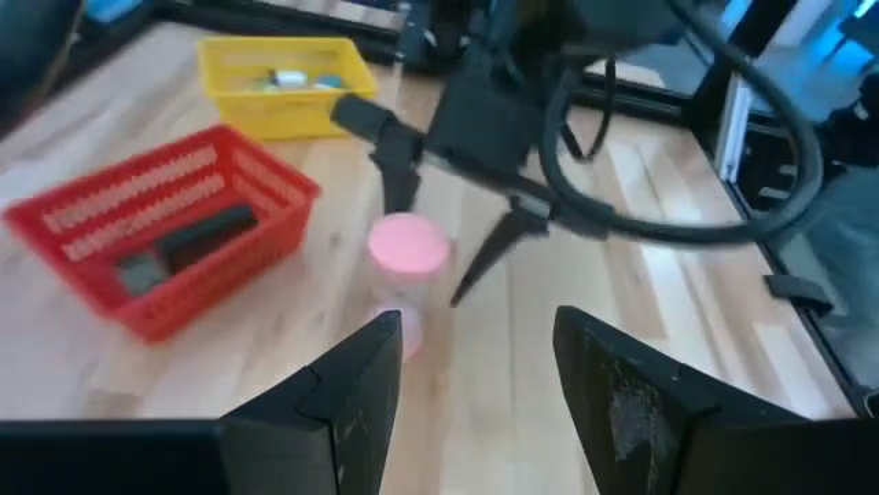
Q1. What horizontal direction in the frame should the yellow basket at column 279, row 114 be shifted so that it lines up with the gripper?
A1. right

Q2. For the yellow basket at column 279, row 114, the stationary target, which direction must the red basket at column 92, row 220 be moved horizontally in the image?
A2. right

Q3. For the red basket at column 92, row 220 to reach the yellow basket at column 279, row 114, which vertical direction in the image does it need to move?
A3. up

